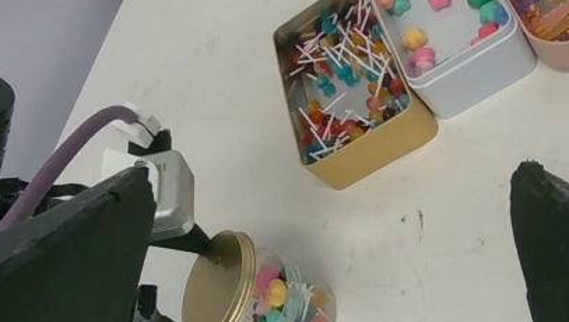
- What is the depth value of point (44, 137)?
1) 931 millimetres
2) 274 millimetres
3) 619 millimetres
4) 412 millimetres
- 1) 931 millimetres
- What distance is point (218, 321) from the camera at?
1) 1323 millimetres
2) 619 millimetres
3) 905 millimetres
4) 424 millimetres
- 4) 424 millimetres
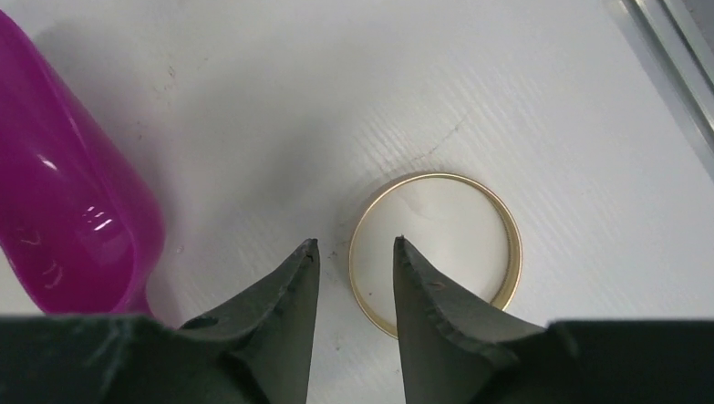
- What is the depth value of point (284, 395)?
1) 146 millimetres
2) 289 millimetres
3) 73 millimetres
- 3) 73 millimetres
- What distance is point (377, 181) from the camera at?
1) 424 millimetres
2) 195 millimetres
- 2) 195 millimetres
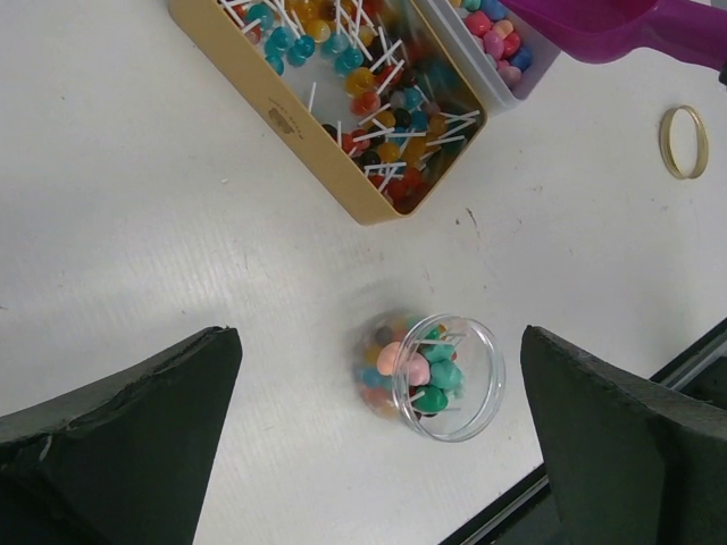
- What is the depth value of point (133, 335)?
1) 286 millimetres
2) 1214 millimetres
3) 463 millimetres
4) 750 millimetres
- 1) 286 millimetres
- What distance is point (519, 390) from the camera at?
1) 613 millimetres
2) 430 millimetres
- 2) 430 millimetres
